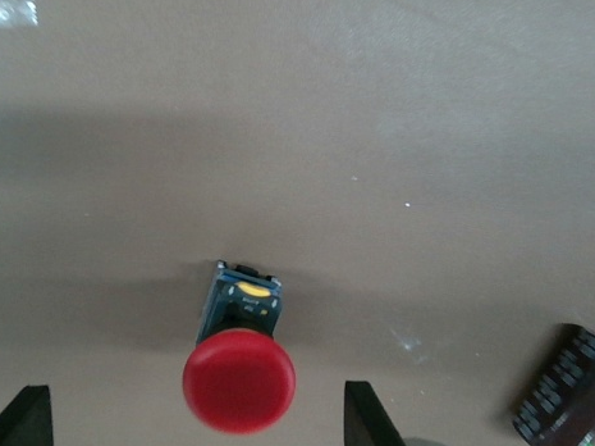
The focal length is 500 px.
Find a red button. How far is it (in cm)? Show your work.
Location: (241, 374)
Opposite edges: (183, 381), (294, 381)
Span in the image = 294 - 183 = 111 px
Real span: about 3.8 cm
Depth = focal length * real span / span in the image = 500 * 3.8 / 111 = 17.1 cm
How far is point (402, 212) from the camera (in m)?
0.229
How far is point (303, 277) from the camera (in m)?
0.237
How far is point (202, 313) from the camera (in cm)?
23.1
